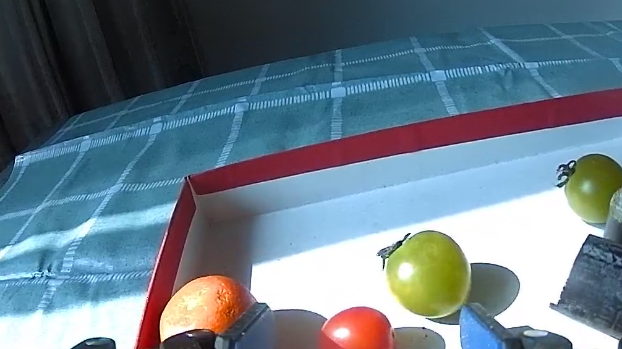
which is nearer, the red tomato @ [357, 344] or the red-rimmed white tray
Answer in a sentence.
Of the two, the red tomato @ [357, 344] and the red-rimmed white tray, the one nearest the camera is the red tomato.
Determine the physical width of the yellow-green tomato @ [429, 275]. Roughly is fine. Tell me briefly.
The yellow-green tomato @ [429, 275] is approximately 3 cm in width.
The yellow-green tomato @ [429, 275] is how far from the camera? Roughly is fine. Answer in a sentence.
The camera sees the yellow-green tomato @ [429, 275] at a depth of 17 cm.
